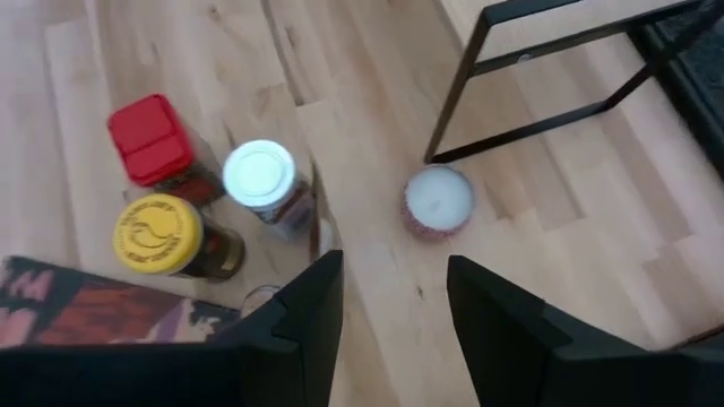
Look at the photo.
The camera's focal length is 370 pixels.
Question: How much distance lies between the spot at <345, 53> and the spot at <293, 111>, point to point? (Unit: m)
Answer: 0.084 metres

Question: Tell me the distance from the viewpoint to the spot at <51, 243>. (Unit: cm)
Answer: Close to 32.1 centimetres.

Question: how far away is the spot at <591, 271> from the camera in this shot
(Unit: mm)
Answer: Depth: 321 millimetres.

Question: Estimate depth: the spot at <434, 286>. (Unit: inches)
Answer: Estimated at 12.4 inches.

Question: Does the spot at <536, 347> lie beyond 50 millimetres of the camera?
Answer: Yep.

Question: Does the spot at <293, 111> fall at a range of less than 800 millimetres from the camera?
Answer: Yep.

